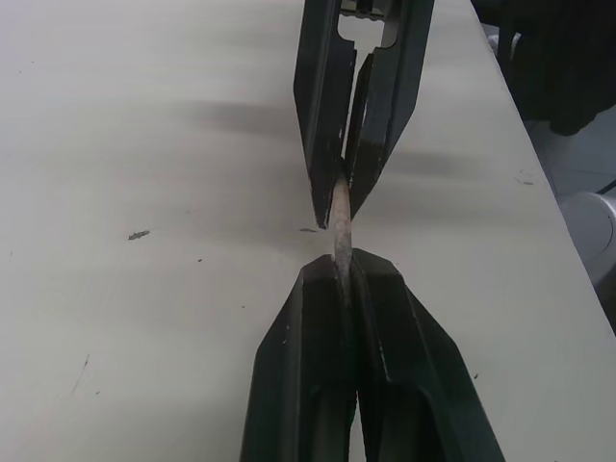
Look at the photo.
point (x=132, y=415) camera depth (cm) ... 10.1
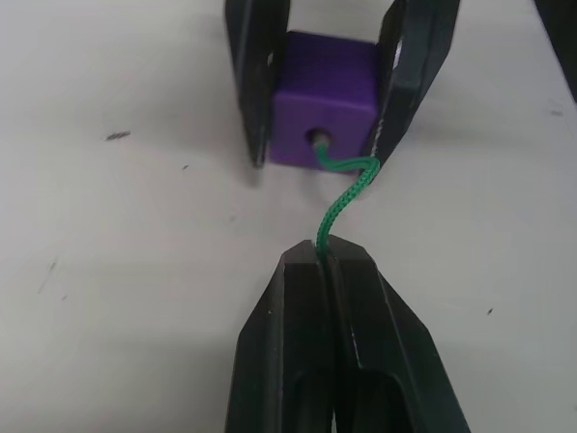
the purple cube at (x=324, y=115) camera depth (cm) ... 10.0
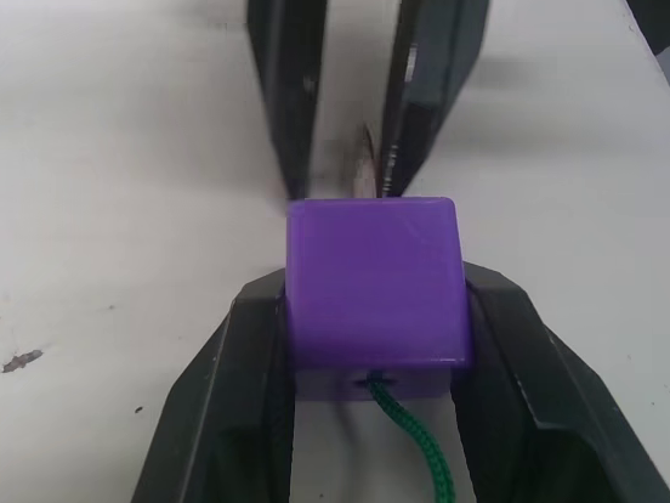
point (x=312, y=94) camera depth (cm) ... 9.7
